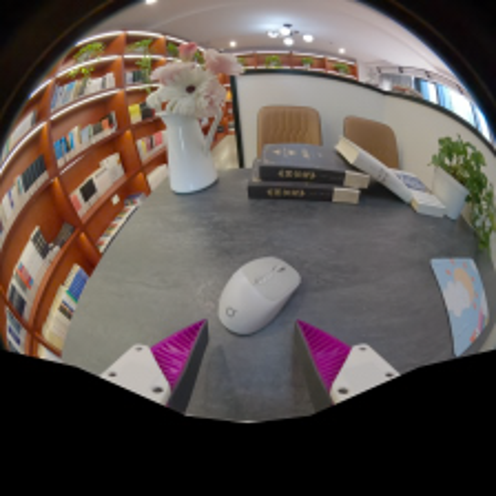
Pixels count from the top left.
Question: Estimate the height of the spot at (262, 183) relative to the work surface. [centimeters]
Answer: Measured up from the work surface, the spot at (262, 183) is at 3.2cm.

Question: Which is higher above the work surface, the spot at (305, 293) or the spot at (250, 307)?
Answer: Of the spot at (305, 293) and the spot at (250, 307), the spot at (250, 307) is higher.

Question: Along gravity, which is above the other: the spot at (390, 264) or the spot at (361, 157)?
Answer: Of the spot at (390, 264) and the spot at (361, 157), the spot at (361, 157) is higher.

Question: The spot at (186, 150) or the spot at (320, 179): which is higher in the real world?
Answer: The one that's higher is the spot at (186, 150).

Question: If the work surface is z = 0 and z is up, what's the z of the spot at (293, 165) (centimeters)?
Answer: Relative to the work surface, the height of the spot at (293, 165) is 6.6cm.

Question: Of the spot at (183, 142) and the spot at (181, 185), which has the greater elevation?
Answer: Of the spot at (183, 142) and the spot at (181, 185), the spot at (183, 142) is higher.

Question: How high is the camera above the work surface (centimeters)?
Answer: The lens's height over the work surface is 20.7cm.

